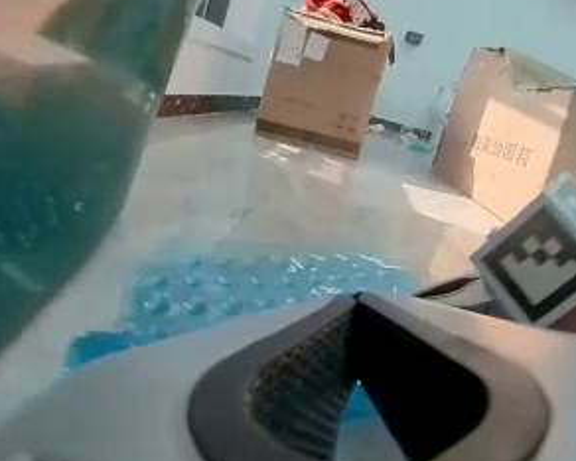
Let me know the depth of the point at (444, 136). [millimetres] 1258 millimetres
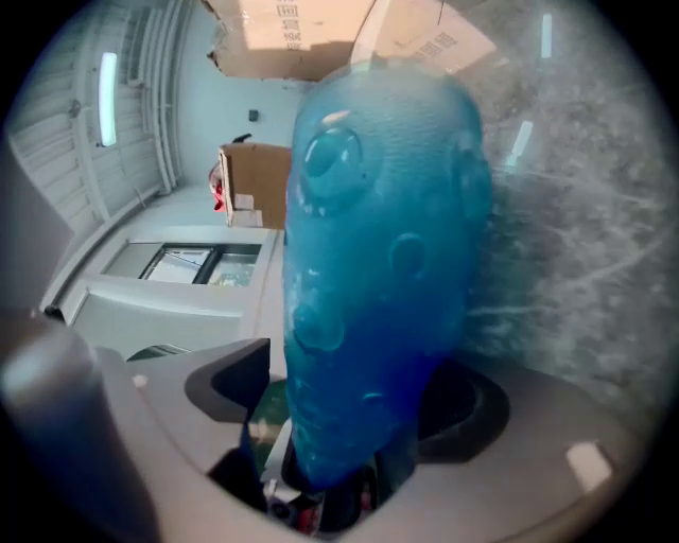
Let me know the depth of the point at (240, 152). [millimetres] 587 millimetres
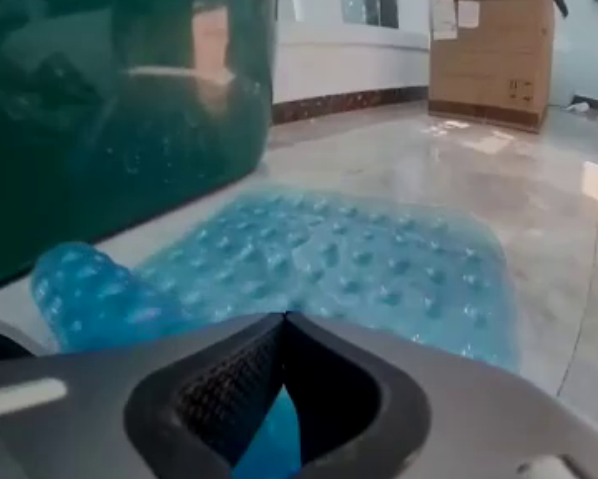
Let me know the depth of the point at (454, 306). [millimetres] 214 millimetres
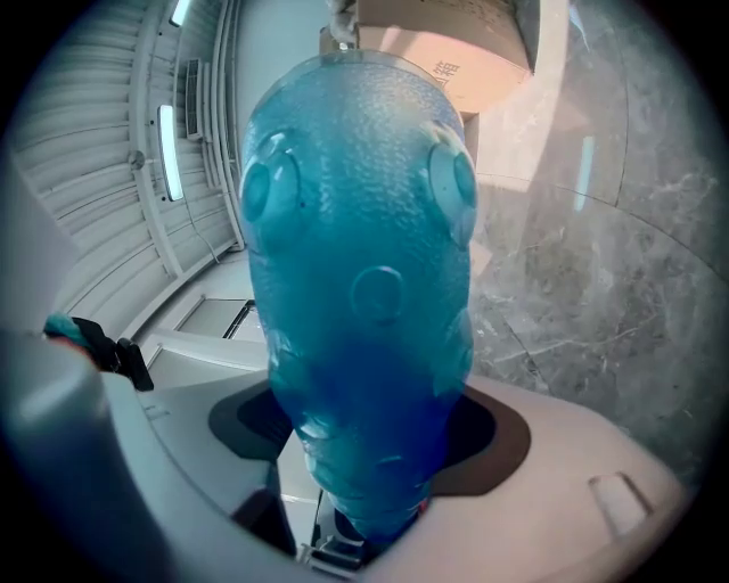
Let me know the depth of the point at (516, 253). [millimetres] 406 millimetres
